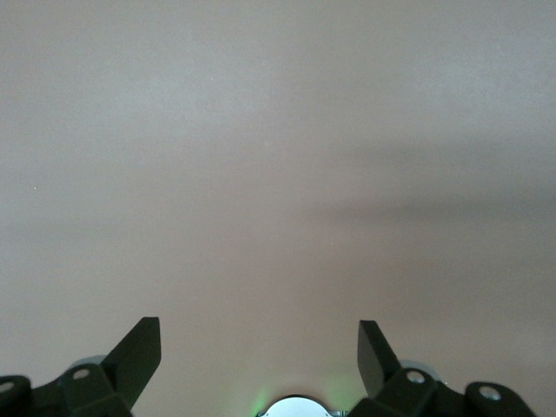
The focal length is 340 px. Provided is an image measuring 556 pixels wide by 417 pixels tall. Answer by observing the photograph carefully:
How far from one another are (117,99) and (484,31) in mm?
600

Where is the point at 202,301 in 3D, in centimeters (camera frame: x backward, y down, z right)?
(-65.4, 17.3, -15.1)

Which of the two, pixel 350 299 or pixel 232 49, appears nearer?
pixel 232 49

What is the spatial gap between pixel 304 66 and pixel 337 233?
0.29 metres

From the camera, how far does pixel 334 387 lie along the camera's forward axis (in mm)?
689

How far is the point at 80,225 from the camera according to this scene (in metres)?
0.63

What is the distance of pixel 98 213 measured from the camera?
620mm

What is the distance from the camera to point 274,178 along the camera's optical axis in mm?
588

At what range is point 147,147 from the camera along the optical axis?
58.5cm

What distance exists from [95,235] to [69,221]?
5.3 centimetres

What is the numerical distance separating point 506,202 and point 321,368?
0.46 metres

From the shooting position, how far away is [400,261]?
614 millimetres

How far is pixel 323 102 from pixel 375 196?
7.22 inches

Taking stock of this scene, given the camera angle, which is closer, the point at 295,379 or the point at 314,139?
the point at 314,139

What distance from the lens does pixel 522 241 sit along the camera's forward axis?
59.3cm

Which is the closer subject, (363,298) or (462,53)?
(462,53)

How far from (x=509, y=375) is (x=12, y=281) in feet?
3.29

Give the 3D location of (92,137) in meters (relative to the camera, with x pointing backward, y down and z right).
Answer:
(-0.586, -0.131, -0.330)

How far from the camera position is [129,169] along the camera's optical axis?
0.60 m

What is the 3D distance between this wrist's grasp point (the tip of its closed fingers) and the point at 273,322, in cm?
51.7

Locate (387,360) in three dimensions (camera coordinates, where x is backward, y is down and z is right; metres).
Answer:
(-0.117, 0.052, 0.038)

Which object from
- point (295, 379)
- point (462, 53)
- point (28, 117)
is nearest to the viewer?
point (462, 53)

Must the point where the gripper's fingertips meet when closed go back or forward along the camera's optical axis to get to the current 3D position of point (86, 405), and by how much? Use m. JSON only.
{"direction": "back", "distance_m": 0.079}

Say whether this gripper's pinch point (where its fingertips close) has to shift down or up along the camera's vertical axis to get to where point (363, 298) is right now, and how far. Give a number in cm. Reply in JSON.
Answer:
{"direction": "down", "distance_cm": 10.1}

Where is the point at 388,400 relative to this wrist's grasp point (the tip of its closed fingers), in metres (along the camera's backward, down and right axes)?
(0.073, -0.011, 0.040)

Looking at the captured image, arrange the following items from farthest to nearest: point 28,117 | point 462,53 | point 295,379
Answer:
point 295,379, point 28,117, point 462,53

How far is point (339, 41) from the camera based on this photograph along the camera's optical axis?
529 mm
